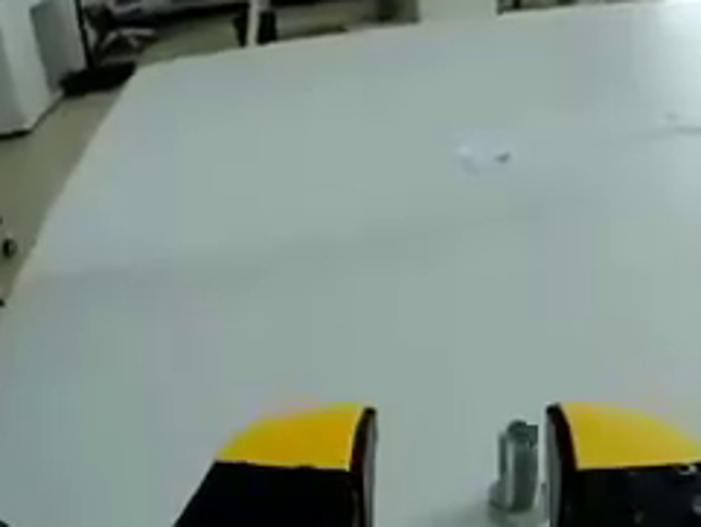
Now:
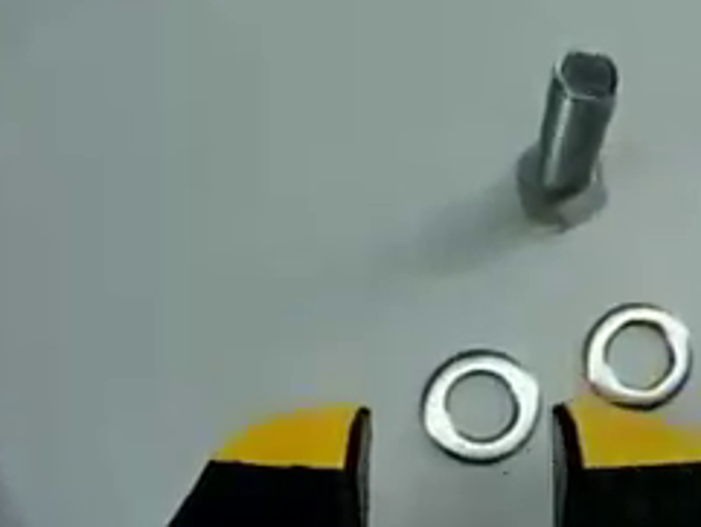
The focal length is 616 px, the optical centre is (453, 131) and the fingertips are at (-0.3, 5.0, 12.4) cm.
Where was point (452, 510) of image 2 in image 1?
out of view
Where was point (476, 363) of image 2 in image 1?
out of view
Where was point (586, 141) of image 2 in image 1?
[520, 473]
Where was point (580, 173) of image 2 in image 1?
[522, 494]
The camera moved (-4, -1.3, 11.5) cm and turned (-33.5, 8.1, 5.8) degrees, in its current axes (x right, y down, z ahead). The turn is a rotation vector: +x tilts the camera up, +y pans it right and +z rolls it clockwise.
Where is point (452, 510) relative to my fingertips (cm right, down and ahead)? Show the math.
Match in image 1: out of view, so can't triangulate
Depth ~ 16.3 cm
Right of the camera ~ 0.0 cm
Down from the camera ~ 11.6 cm
Offset = (right, down, depth) - fingertips = (0.0, 11.6, 16.3) - (-0.3, 5.0, 12.4) = (0.3, 6.6, 3.9) cm
Would closing now pinch that exact spot? no
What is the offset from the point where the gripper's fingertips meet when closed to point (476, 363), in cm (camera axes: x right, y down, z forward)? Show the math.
Match in image 1: out of view, so can't triangulate
Depth ~ 18.8 cm
Right of the camera ~ 0.7 cm
Down from the camera ~ 7.5 cm
Offset = (right, down, depth) - fingertips = (0.7, 7.5, 18.8) - (-0.3, 5.0, 12.4) = (1.0, 2.5, 6.4) cm
Would closing now pinch that exact spot? no
